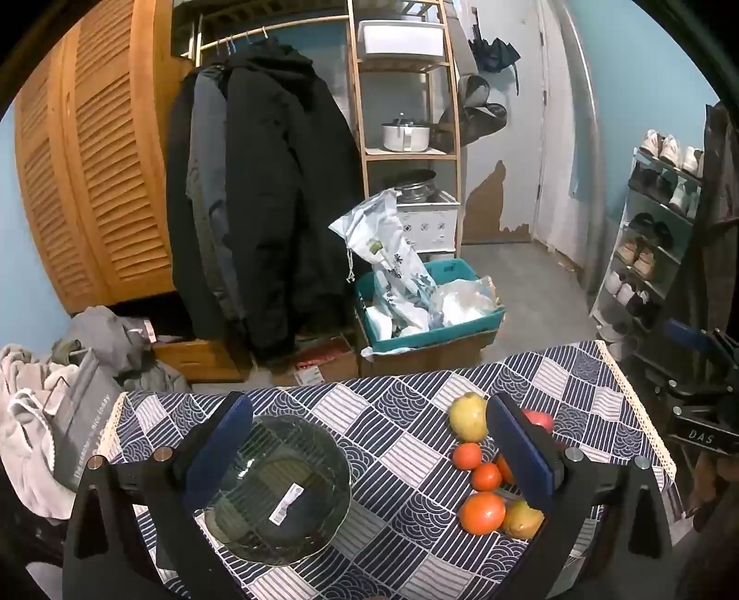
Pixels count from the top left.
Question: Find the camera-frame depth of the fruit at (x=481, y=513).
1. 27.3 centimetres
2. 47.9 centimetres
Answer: 1

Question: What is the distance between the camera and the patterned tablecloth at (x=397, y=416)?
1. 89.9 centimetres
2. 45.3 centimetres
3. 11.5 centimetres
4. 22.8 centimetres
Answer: 2

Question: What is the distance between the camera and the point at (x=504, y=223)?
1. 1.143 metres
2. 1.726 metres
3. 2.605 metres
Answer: 2

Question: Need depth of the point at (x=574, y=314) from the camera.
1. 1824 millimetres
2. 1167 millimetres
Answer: 2

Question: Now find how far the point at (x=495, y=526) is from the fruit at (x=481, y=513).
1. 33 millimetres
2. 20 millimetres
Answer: 1

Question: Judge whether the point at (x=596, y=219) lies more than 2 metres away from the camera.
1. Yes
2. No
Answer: 2

